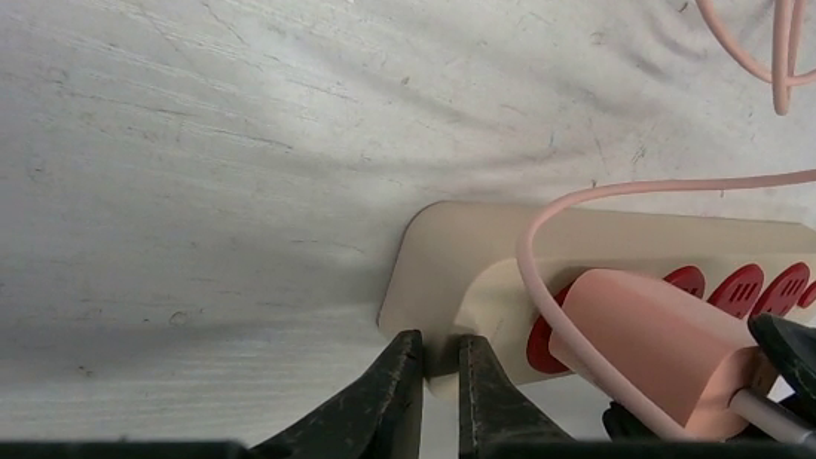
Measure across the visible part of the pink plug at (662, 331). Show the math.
True size ≈ 4.8 cm
Edge pixels: (592, 271), (734, 393)
Size in the image = √((734 − 592)² + (393 − 271)²) = 187 px
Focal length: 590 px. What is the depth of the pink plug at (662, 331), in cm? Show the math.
Depth = focal length × true size ÷ size in the image = 590 × 4.8 ÷ 187 = 15.1 cm
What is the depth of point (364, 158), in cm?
13.4
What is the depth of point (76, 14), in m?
0.090
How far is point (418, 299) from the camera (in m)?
0.153
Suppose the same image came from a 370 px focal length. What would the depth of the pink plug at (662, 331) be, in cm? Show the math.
Depth = focal length × true size ÷ size in the image = 370 × 4.8 ÷ 187 = 9.5 cm
